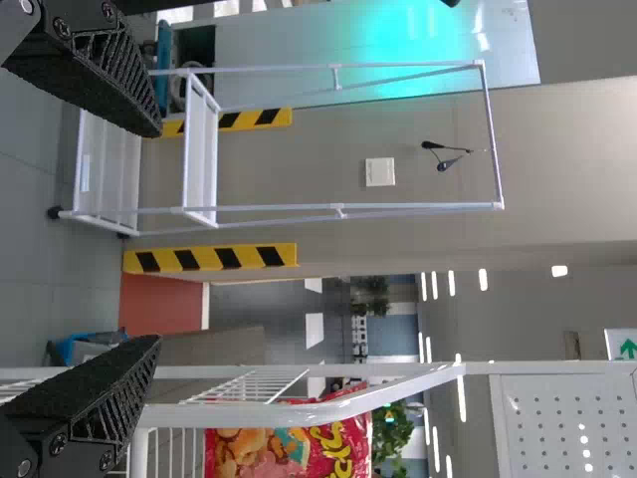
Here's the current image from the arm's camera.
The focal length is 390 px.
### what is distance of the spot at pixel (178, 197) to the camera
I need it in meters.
1.7 m

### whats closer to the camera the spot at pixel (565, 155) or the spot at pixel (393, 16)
The spot at pixel (565, 155)

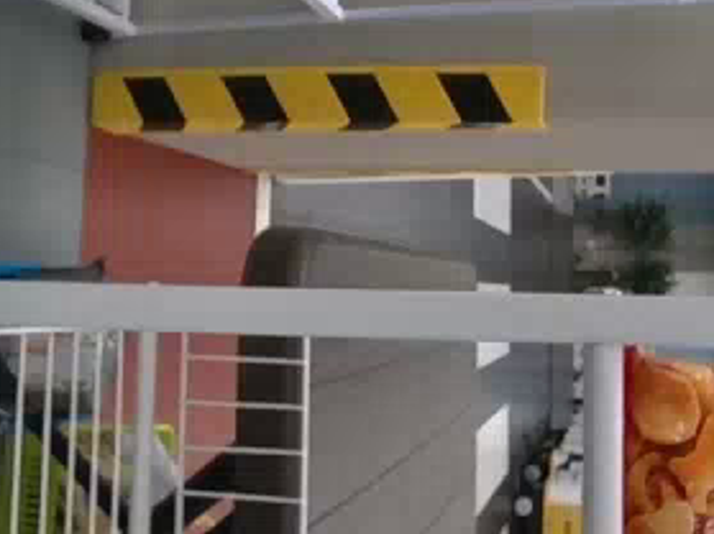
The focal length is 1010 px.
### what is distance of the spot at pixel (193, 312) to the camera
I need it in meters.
0.4 m

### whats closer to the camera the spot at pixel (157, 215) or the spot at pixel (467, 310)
The spot at pixel (467, 310)

